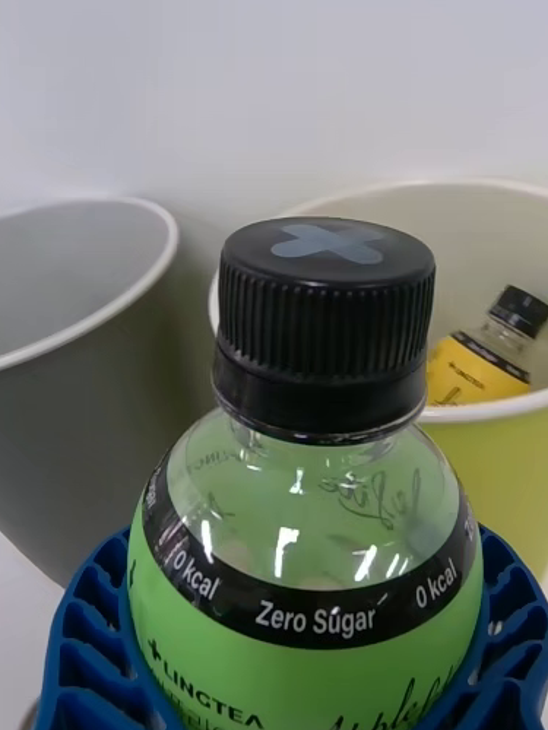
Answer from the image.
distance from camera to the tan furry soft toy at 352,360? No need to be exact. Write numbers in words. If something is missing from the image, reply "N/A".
N/A
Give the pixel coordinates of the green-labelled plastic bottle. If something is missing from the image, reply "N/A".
310,556
